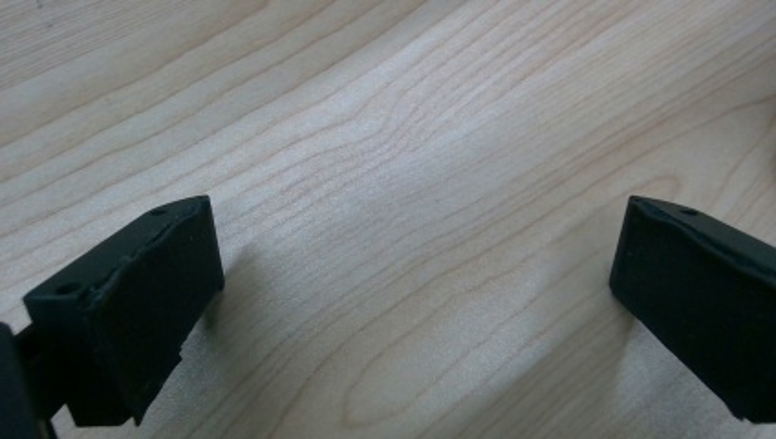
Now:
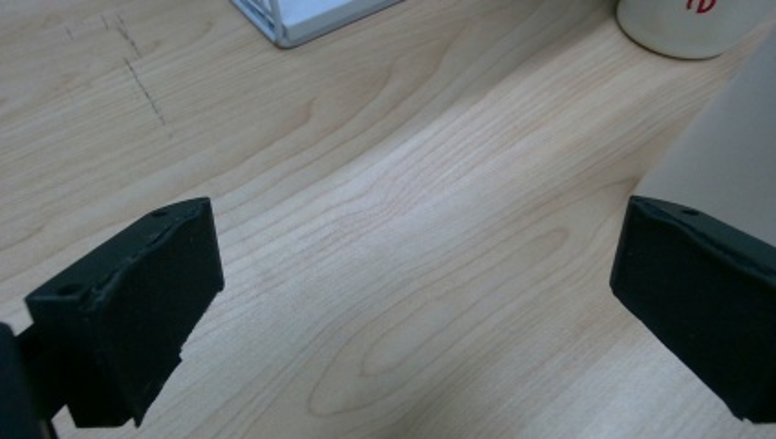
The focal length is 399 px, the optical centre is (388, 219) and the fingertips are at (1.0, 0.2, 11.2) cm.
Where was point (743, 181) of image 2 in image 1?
out of view
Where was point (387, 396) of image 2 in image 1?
out of view
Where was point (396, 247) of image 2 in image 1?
[403, 204]
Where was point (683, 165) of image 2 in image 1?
out of view
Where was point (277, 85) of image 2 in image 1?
out of view
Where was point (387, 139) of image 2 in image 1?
[389, 33]
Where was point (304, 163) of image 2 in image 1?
[259, 69]
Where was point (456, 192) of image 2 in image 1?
[499, 116]
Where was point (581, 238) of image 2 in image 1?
[702, 190]
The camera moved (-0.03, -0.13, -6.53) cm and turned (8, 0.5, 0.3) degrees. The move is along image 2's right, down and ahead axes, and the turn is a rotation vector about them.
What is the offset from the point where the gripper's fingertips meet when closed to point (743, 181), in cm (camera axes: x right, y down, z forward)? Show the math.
In image 1: out of view, so can't triangulate
Depth ≈ 12.6 cm
Right of the camera ≈ 11.4 cm
Down from the camera ≈ -1.2 cm
From the fingertips = (right, down, depth) − fingertips = (11.4, -1.2, 12.6) − (1.0, 0.2, 11.2) = (10.4, -1.4, 1.4) cm
Between the fingers? no
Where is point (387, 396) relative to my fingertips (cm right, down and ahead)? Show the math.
In image 1: out of view, so can't triangulate
Depth ≈ 13.9 cm
Right of the camera = (x − centre x) × depth / focal length = (387 − 388) × 13.9 / 399 = 0.0 cm
Down from the camera = (y − centre y) × depth / focal length = (396 − 219) × 13.9 / 399 = 6.2 cm
From the fingertips = (right, down, depth) − fingertips = (0.0, 6.2, 13.9) − (1.0, 0.2, 11.2) = (-1.0, 6.0, 2.7) cm
Between the fingers? no
